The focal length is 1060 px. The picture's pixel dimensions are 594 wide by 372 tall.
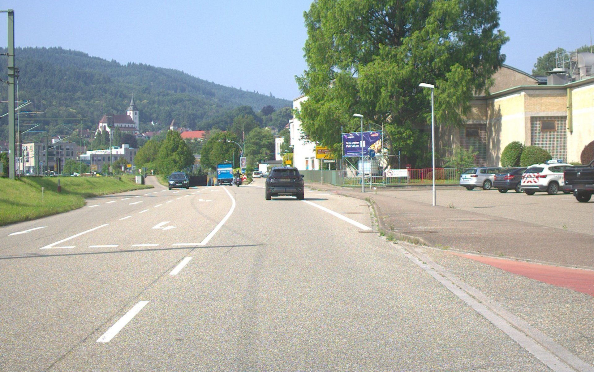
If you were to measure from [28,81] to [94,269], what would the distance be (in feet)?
164

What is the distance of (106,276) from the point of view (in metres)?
15.3

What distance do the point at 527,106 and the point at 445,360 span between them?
7048cm

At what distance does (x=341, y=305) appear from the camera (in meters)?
12.1

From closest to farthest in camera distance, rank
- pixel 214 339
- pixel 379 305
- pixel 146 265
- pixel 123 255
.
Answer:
pixel 214 339
pixel 379 305
pixel 146 265
pixel 123 255

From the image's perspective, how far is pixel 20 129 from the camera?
2487 inches

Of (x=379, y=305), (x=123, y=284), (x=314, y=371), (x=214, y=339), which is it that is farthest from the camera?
(x=123, y=284)

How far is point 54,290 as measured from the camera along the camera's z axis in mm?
13502

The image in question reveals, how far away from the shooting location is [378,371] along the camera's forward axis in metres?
8.15

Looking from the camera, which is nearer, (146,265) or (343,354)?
(343,354)

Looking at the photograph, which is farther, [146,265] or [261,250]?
[261,250]

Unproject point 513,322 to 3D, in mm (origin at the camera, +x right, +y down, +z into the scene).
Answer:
(2216, 1412, 10753)

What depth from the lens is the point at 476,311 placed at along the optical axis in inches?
455

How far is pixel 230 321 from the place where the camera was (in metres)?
10.7

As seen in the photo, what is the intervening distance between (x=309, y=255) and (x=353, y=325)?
27.1 ft

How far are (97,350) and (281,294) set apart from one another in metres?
4.30

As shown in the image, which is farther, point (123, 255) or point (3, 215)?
point (3, 215)

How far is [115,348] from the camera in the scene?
30.0ft

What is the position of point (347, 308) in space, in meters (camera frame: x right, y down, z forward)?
(0.58, 1.40, 11.82)

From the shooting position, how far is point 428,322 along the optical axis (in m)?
10.9

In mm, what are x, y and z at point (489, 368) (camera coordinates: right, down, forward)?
(1519, 1439, 8271)

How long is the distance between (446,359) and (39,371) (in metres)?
3.24

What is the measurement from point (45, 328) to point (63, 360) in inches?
68.6
